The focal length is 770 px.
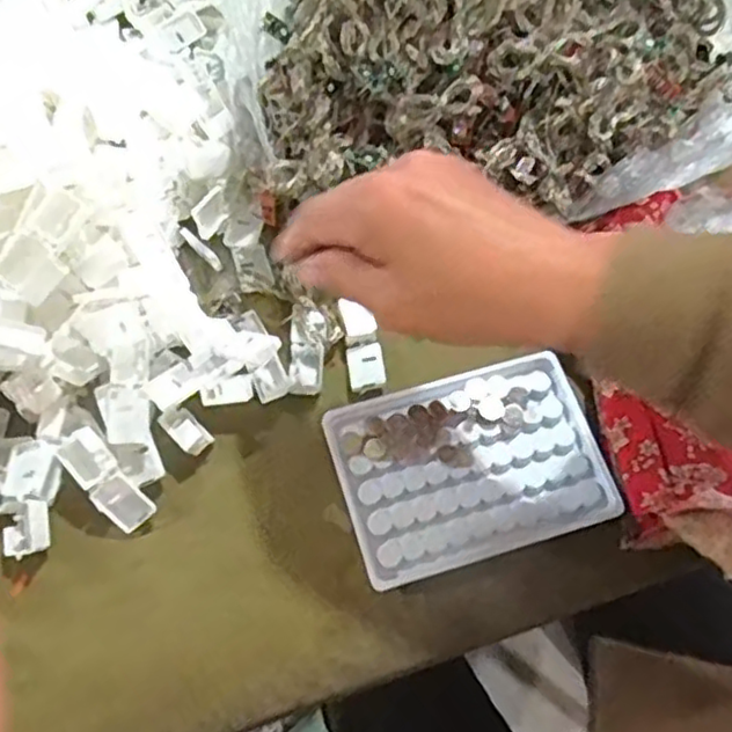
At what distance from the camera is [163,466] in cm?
39.1

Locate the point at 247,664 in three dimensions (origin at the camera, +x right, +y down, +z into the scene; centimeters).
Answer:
(-5.5, 13.9, 35.7)

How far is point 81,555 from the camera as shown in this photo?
1.233 feet

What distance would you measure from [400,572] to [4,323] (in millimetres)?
225

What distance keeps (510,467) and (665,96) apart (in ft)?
0.677

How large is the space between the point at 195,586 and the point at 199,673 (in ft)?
0.129

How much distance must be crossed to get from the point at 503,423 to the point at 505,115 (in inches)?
6.50

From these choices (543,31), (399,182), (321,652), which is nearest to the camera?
(399,182)

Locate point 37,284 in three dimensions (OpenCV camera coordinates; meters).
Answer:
(-0.163, -0.041, 0.383)

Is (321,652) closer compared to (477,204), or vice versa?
(477,204)

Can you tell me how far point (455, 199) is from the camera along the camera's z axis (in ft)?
0.995

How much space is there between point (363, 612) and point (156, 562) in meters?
0.103

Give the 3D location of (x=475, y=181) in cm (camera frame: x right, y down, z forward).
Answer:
(4.5, -7.7, 31.9)

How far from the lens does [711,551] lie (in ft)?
1.182

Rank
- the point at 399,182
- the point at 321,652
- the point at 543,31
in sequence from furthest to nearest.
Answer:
1. the point at 543,31
2. the point at 321,652
3. the point at 399,182

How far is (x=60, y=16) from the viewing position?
0.491m

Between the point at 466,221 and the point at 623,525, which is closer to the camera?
the point at 466,221

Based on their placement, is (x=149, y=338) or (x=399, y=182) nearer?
(x=399, y=182)

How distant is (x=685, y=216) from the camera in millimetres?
445

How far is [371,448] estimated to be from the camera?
1.273 ft

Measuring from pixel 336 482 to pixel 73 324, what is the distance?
156 mm

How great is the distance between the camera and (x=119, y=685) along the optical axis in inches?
14.09

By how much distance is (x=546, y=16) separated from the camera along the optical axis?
1.324 feet
